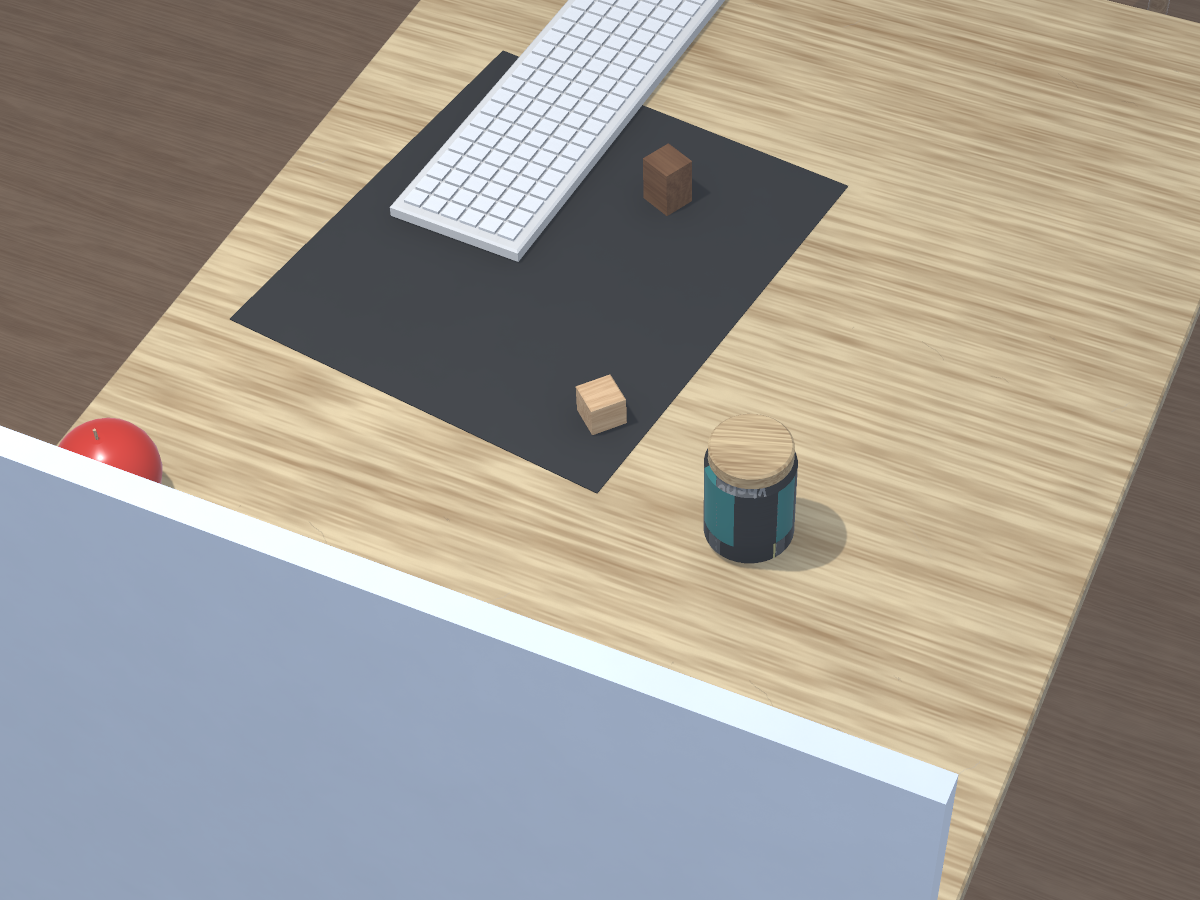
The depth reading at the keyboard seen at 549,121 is 1.99 m.
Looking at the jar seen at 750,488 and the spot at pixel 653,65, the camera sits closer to the jar seen at 750,488.
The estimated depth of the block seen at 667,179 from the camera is 1.90 m.
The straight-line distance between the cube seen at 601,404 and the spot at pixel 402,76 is 0.49 m.
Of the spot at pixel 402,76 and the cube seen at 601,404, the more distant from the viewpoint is the spot at pixel 402,76.
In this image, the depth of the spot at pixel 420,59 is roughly 2.08 m.
